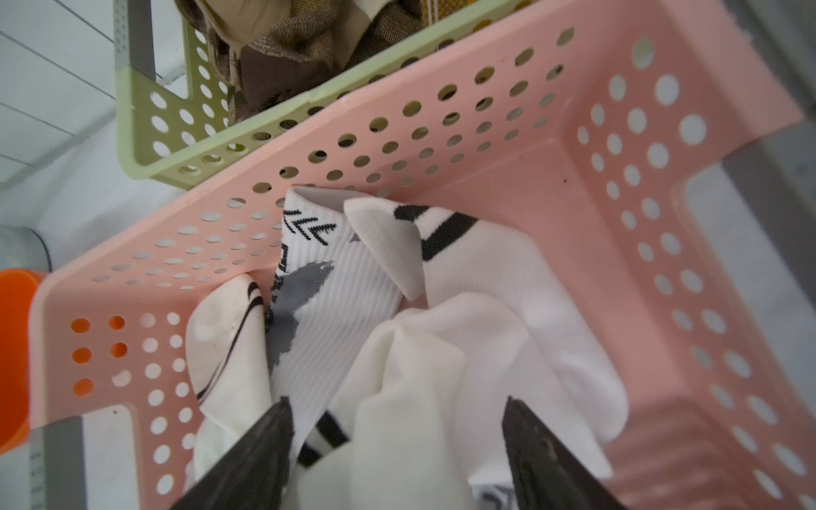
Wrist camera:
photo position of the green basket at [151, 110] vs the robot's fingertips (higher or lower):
higher
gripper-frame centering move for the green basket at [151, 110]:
left: 5.4 in / up: 3.3 in
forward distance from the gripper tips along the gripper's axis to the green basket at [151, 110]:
4.3 in
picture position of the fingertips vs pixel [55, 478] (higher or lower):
higher
